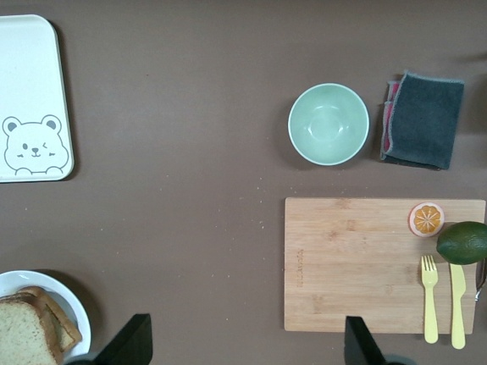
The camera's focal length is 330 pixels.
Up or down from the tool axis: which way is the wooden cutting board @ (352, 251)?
Shift down.
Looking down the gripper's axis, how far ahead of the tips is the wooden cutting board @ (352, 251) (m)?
That'd be 0.386 m.
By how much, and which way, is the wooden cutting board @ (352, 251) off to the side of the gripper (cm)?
Best guess: 14.9 cm right.
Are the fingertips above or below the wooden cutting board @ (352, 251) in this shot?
The fingertips appear below the wooden cutting board @ (352, 251) in the shot.
